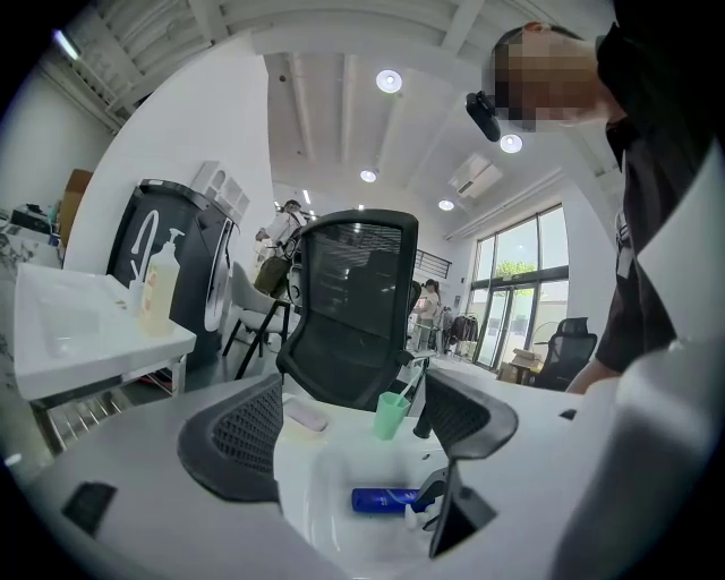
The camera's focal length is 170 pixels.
Q: does the green cup @ (391, 416) sit closer to the lens than the spot at pixel (421, 164) does
Write 1 for yes and 0 for no.
A: 1
Q: Assess if the spot at pixel (499, 254) is at a larger distance from the camera than the spot at pixel (421, 246). Write 1 for yes and 0 for no.
A: 0
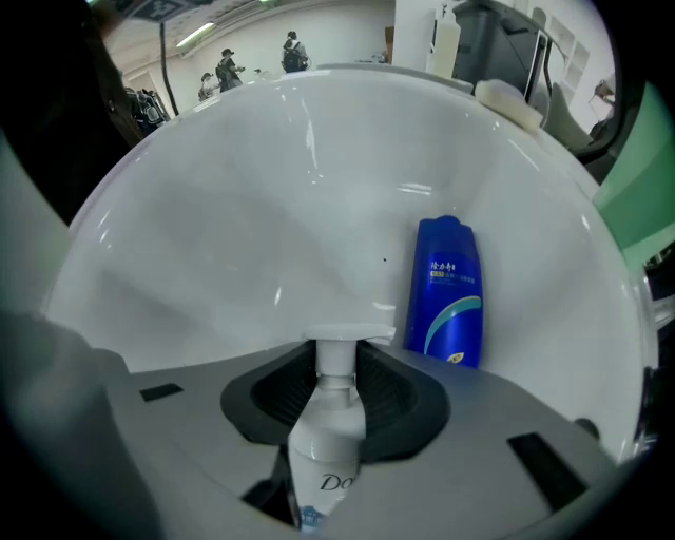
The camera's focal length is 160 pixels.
Q: does the blue bottle @ (448, 291) sit closer to the lens than the sink @ (232, 200) does
Write 1 for yes and 0 for no.
A: 1
